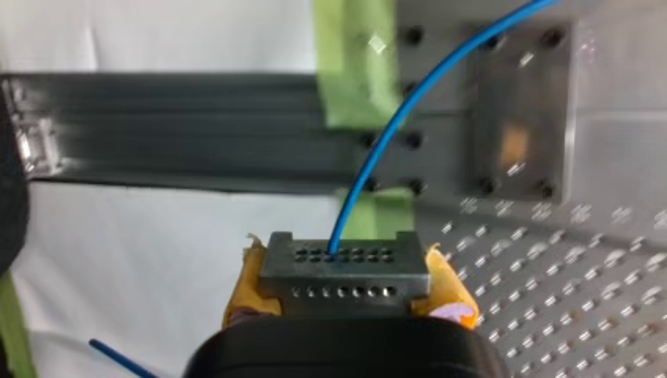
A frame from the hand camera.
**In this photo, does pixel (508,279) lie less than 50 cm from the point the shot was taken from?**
Yes

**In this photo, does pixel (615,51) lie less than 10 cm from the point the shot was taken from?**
No

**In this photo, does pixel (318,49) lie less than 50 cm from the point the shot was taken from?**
Yes

